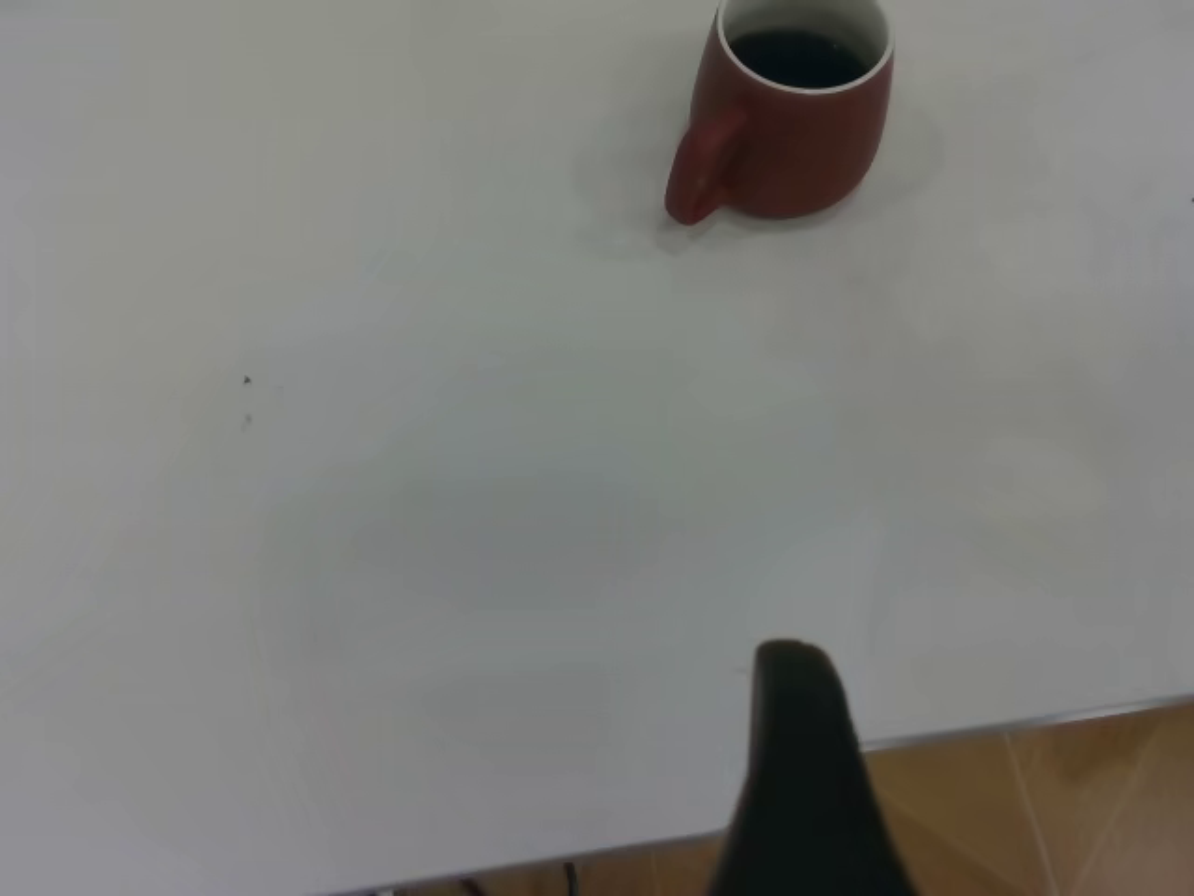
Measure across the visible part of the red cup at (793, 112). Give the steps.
Real span ≈ 9.0 cm
Endpoints: (689, 112), (887, 112)
Apparent span = 887 - 689 = 198 px
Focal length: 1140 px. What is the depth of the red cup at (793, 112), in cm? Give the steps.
Distance from the camera = focal length · real span / apparent span = 1140 · 9.0 / 198 = 51.8 cm
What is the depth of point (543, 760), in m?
0.47
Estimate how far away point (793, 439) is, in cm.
52.1
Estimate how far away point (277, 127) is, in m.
0.59
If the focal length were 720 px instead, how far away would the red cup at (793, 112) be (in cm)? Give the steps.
Distance from the camera = focal length · real span / apparent span = 720 · 9.0 / 198 = 32.7 cm
